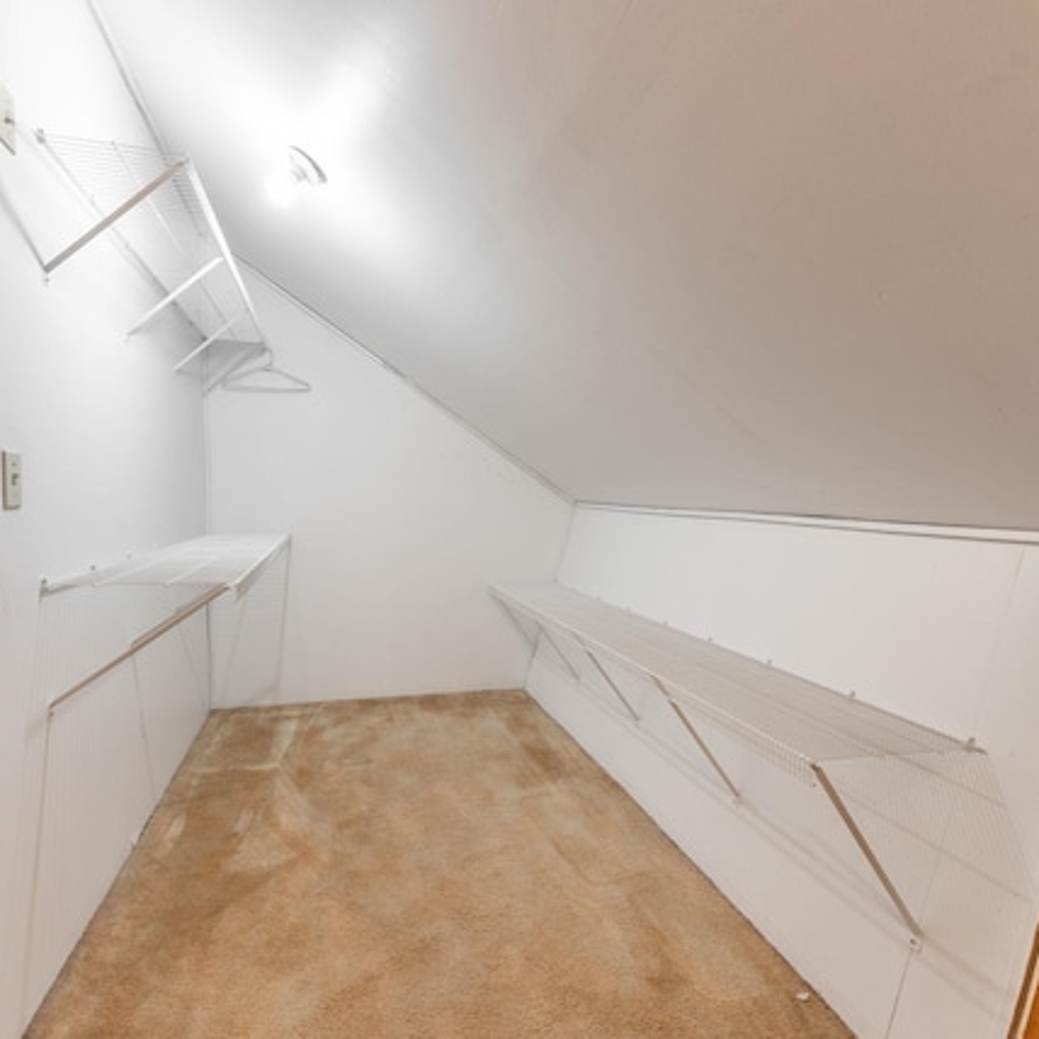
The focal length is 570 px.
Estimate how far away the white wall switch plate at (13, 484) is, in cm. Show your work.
Edge pixels: (12, 451), (13, 511)
Real size ~ 11.4 cm
Apparent size = sqrt((13 - 12)**2 + (511 - 451)**2) = 60 px
Depth = focal length * real size / apparent size = 570 * 11.4 / 60 = 108.3 cm
